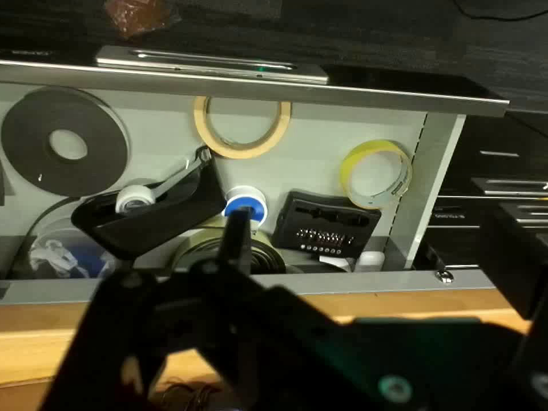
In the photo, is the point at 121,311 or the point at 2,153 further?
the point at 2,153

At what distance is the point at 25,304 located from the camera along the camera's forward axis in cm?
41.6

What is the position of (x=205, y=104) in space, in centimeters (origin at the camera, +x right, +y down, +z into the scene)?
(-7.2, -10.7, 44.6)

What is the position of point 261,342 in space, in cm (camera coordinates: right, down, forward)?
(-0.3, 2.9, 9.0)

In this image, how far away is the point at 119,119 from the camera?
1.457 ft

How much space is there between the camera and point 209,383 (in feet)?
1.714

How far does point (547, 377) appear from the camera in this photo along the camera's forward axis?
0.221 feet

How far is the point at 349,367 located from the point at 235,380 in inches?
1.67

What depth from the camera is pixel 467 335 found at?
89 mm

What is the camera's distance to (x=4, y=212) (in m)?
0.479

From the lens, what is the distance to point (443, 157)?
493mm

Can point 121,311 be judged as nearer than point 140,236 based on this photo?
Yes

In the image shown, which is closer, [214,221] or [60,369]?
[60,369]

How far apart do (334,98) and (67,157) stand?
0.287m

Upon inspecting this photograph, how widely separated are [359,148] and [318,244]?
141 millimetres

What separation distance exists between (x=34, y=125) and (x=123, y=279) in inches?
15.34

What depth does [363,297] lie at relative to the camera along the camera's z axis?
493 millimetres

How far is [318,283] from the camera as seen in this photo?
1.655ft

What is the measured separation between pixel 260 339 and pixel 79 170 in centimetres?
42.8

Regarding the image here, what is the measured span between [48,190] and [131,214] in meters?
0.098

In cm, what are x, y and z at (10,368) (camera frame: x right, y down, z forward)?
(-24.8, 15.4, 40.6)
